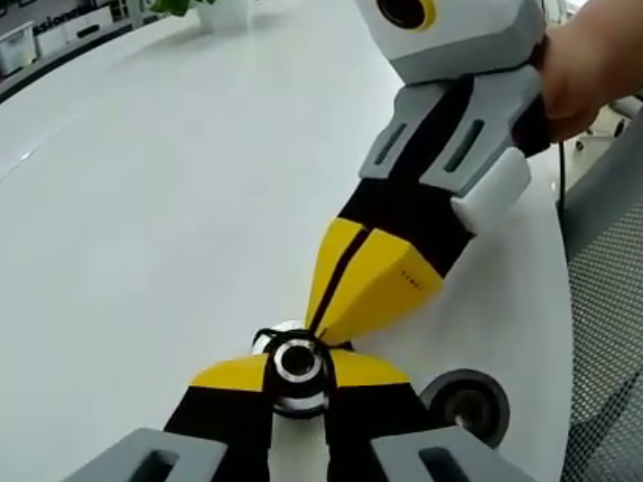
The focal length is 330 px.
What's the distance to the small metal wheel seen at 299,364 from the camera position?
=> 12.8 centimetres
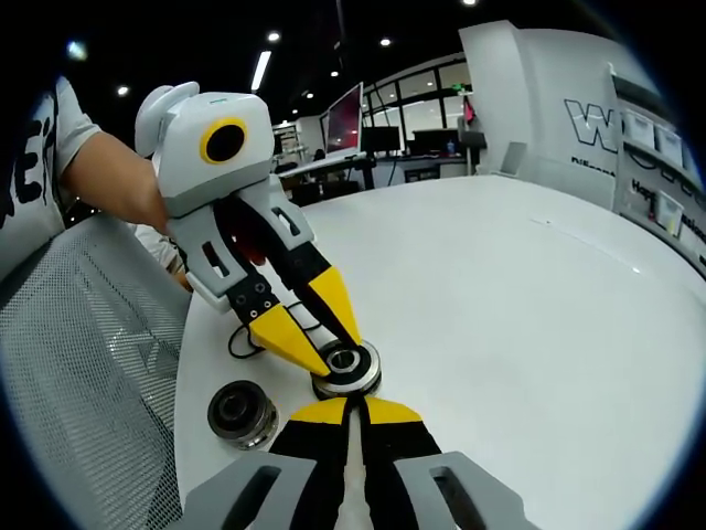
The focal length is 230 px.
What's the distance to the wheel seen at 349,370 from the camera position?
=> 12.0 centimetres
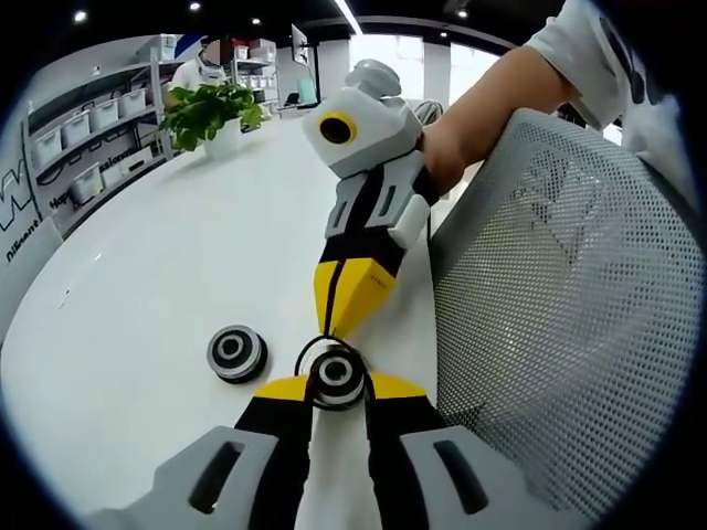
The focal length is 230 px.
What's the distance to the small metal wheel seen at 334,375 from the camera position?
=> 12.7 centimetres
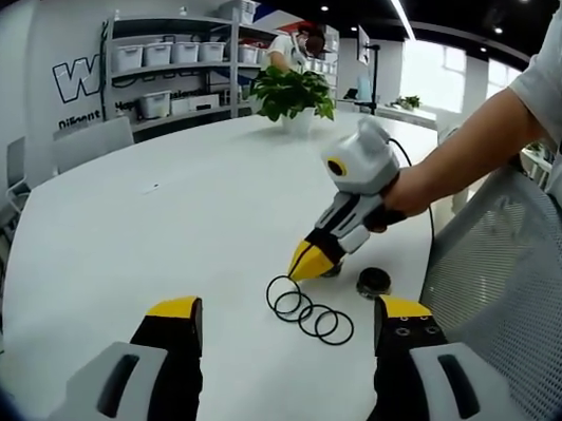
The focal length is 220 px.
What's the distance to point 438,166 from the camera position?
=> 21.9 centimetres
